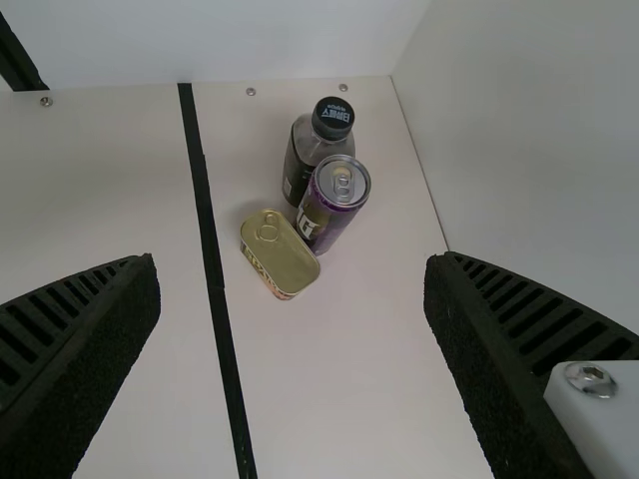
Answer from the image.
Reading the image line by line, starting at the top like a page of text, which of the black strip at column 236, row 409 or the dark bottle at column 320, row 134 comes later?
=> the black strip
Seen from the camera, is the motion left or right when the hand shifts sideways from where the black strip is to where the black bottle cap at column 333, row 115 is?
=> right
